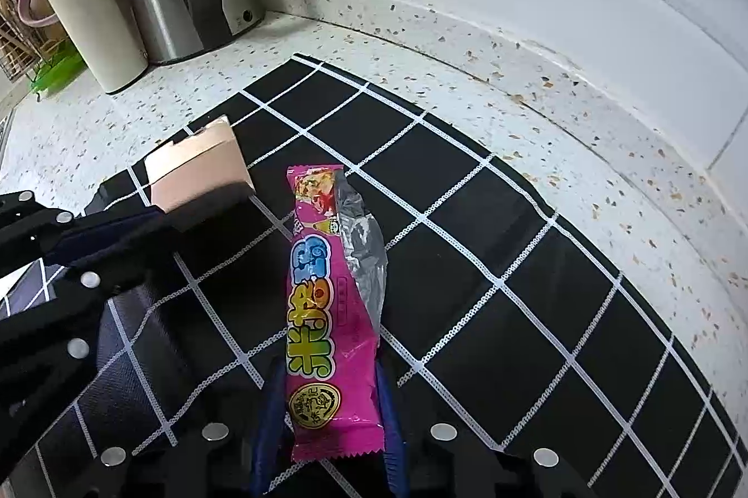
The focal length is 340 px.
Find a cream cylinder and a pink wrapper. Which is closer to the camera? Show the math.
Cream cylinder: pixel (104, 37), depth ≈ 23.2 cm
Pink wrapper: pixel (331, 339), depth ≈ 12.1 cm
Compare the depths: 12.1 < 23.2
Closer: pink wrapper
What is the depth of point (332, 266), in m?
0.127
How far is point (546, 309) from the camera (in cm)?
13.1
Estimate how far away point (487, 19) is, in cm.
17.1
